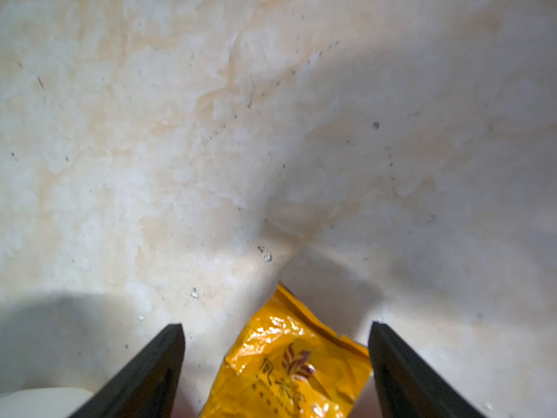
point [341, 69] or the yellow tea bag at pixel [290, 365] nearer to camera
The yellow tea bag at pixel [290, 365]
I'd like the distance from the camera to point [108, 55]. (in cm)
16 cm
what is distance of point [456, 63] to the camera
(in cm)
12 cm
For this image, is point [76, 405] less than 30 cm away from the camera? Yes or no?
Yes
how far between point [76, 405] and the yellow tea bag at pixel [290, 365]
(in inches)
6 in
